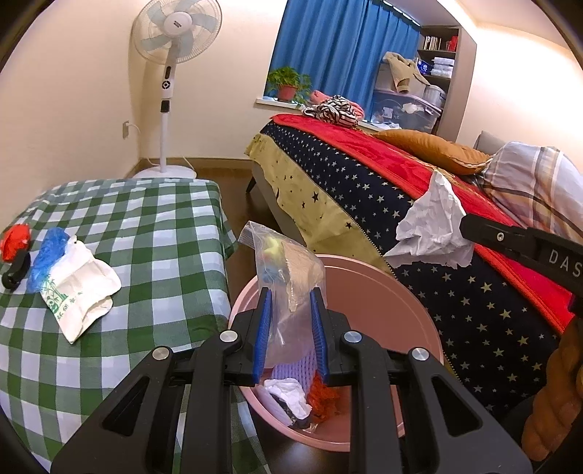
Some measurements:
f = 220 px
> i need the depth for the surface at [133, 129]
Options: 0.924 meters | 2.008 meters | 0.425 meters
0.924 meters
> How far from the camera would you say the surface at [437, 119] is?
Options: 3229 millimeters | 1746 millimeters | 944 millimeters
1746 millimeters
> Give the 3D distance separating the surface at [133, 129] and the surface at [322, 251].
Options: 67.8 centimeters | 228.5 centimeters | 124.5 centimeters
124.5 centimeters
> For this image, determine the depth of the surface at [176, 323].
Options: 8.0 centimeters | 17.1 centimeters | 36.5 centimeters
17.1 centimeters
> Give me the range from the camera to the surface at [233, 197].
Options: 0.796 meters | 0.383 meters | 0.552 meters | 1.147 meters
1.147 meters
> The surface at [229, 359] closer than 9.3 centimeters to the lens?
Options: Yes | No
Yes
